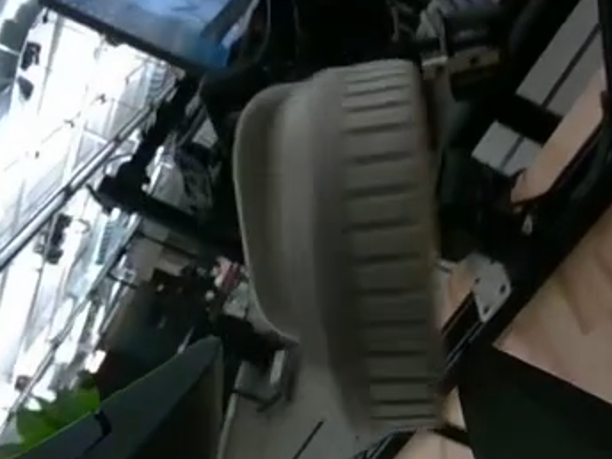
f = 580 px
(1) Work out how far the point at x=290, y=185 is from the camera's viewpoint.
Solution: 11.6 centimetres
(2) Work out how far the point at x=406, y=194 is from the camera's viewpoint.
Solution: 11.0 centimetres
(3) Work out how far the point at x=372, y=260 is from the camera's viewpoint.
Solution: 11.1 centimetres
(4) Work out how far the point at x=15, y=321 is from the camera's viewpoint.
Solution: 409.7 centimetres
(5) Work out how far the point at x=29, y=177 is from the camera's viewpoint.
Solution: 384.6 centimetres
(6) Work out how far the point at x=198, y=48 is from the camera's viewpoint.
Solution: 84.1 centimetres
